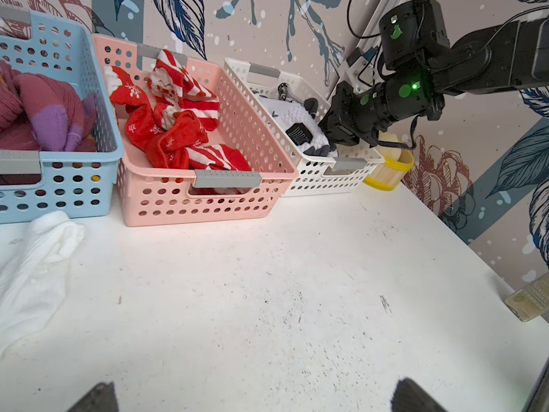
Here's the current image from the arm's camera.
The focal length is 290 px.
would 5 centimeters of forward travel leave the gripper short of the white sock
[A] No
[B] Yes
B

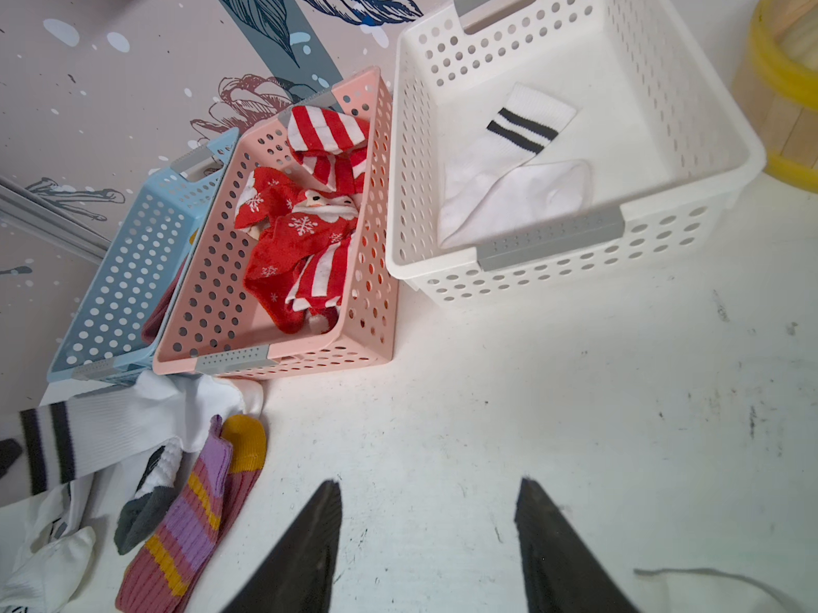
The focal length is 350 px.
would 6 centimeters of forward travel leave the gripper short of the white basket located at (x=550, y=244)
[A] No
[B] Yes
B

